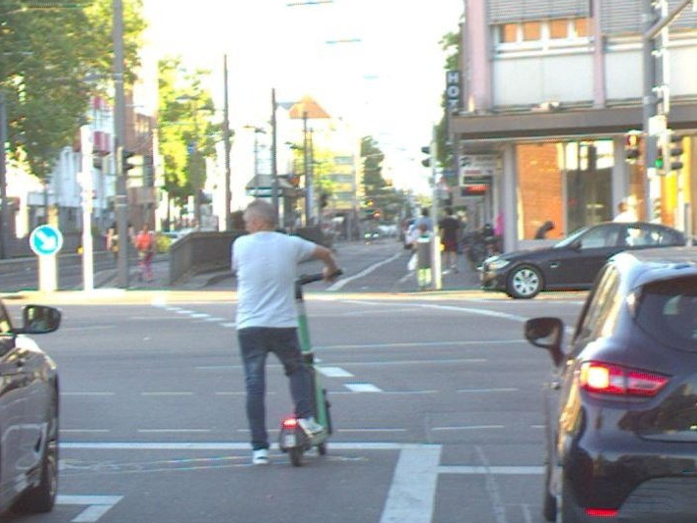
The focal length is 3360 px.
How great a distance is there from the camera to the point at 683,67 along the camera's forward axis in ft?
218

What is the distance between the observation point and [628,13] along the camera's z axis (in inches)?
2802

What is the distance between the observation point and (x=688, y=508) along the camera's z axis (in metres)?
13.8

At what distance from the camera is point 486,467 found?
20620 millimetres

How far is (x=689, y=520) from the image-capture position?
13.8m

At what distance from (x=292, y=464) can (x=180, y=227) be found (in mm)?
47194

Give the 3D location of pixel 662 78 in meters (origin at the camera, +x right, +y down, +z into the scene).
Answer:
(6.60, -3.80, 70.67)

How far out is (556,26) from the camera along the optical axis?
73.0 m

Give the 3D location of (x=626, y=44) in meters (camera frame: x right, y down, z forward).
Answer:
(5.89, -4.55, 71.24)

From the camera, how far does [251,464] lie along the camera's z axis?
69.0 feet

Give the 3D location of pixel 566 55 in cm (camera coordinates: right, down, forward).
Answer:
(470, -442, 7266)

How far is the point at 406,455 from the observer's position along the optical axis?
22083mm

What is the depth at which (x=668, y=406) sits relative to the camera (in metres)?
14.0

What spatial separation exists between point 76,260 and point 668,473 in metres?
53.7
